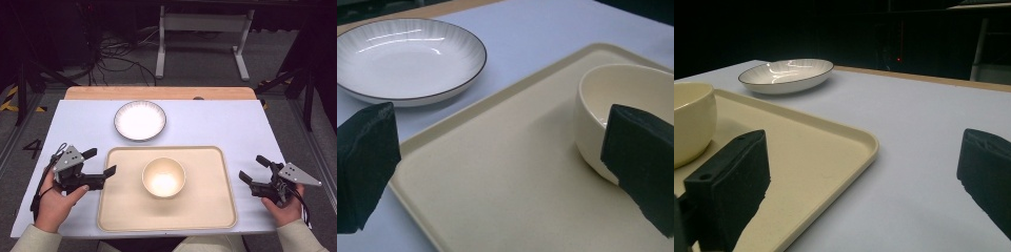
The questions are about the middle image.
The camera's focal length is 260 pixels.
camera to the plate seen at column 403, row 57 distance pls
Round it. Reply in plain English.
Answer: 32 cm from the camera.
What distance separates the bowl seen at column 647, row 101 from the camera? Round it. Reply in plain English.
Answer: Roughly 26 cm from the viewpoint.
Report the depth difference of the point at column 367, row 51 with respect to the tray seen at column 498, row 185. Round it. Reply in plain English.
Answer: Approximately 10 cm.
From this vantage point, how far off is the point at column 622, row 227? Round it. Reply in plain English.
Answer: Approximately 20 cm.
Depth order question: does the point at column 492, row 90 come after the point at column 586, row 116 going away from the camera? (yes/no)
Answer: yes
What is the distance between the camera and the point at column 645, row 179? Round it. Reply in plain English.
Answer: 8 cm, roughly.
For this image, determine the depth of the point at column 467, row 154. Round it. Reply in plain English.
Answer: 23 cm or so.
